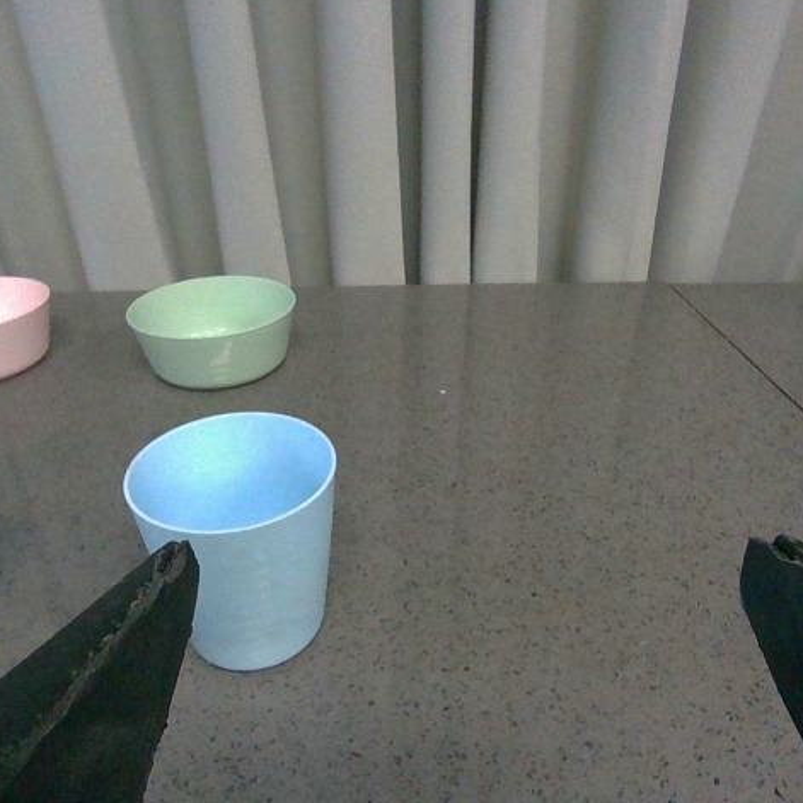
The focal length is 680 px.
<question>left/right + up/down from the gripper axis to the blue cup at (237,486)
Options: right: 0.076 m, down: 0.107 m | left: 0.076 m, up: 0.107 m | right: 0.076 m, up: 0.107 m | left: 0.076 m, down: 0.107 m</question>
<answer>left: 0.076 m, down: 0.107 m</answer>
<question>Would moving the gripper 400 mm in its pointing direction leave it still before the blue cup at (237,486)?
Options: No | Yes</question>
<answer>No</answer>
